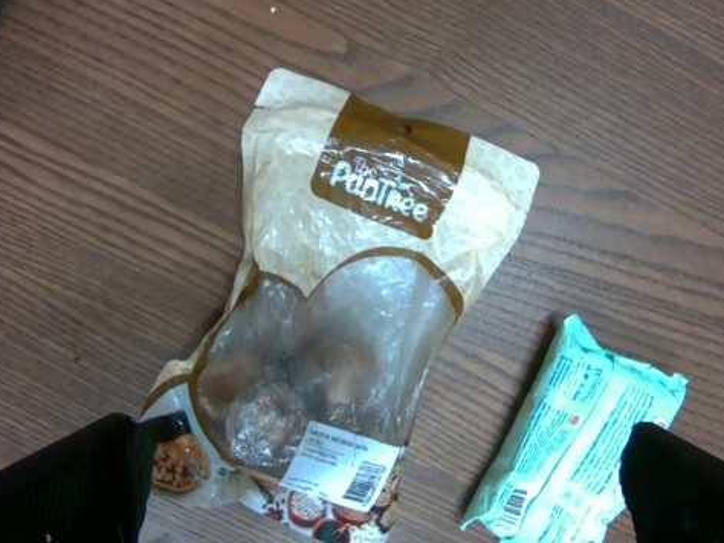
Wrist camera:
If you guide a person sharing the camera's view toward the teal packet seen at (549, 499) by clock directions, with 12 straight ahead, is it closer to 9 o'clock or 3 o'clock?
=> 3 o'clock
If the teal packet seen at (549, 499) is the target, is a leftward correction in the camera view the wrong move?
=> yes
